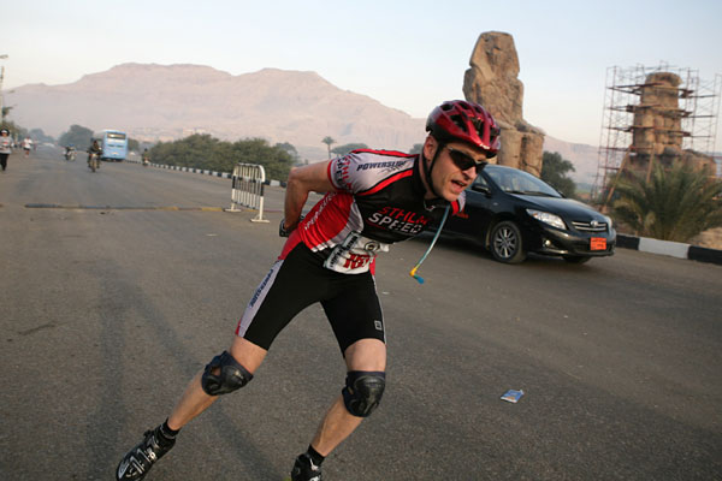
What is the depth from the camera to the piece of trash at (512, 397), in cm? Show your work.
Edge pixels: (501, 395), (522, 396)
Real size across the view ≈ 14.5 cm
Apparent size = √((522 − 501)² + (396 − 395)²) = 21 px
Focal length ≈ 560 px
Distance from the camera = focal length × real size ÷ apparent size = 560 × 14.5 ÷ 21 = 386.7 cm
